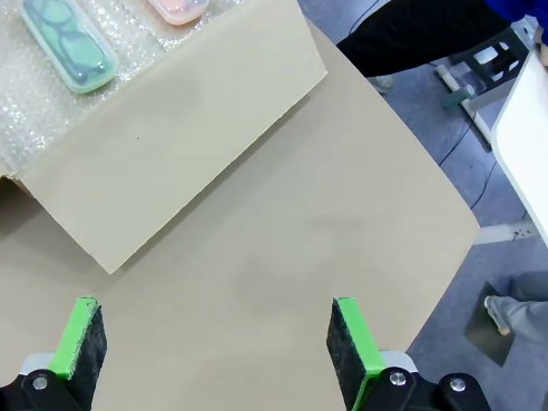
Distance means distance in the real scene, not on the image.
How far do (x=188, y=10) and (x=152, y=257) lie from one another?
28.7 cm

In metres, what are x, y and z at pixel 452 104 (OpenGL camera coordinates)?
(0.856, 0.478, -1.750)

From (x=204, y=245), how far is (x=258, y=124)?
0.142 meters

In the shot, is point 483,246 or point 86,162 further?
point 483,246

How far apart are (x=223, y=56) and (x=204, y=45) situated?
0.94 inches

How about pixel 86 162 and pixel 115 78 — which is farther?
pixel 115 78

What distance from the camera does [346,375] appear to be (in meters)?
0.118

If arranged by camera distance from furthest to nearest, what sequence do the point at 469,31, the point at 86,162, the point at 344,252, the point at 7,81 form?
1. the point at 469,31
2. the point at 344,252
3. the point at 7,81
4. the point at 86,162

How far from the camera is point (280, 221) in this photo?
456 mm

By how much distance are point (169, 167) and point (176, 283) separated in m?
0.122

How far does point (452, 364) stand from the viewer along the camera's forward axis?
1.573 meters

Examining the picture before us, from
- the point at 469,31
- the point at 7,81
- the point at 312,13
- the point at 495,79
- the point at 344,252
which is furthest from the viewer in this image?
the point at 495,79

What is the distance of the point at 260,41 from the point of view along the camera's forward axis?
399 millimetres

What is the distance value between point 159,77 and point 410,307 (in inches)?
16.18

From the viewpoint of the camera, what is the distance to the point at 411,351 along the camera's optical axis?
1.505 m

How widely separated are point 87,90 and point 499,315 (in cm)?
186.5

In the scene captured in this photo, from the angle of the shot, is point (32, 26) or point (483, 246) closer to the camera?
point (32, 26)

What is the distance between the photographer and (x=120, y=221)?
0.349m

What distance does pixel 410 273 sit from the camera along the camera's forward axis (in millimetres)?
509

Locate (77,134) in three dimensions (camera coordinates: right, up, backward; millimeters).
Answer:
(-162, 60, -302)

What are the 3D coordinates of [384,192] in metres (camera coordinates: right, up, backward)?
(0.145, 0.017, -0.514)

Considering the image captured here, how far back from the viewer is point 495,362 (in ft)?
5.456

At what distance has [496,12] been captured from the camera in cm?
71.2
